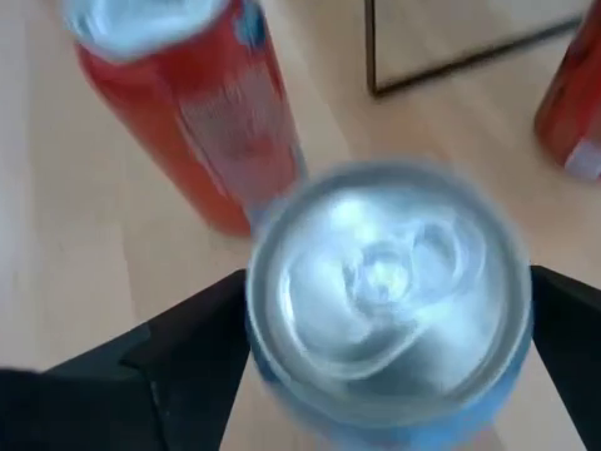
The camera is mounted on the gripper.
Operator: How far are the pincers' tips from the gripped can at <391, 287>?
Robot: It measures 0.020 metres.
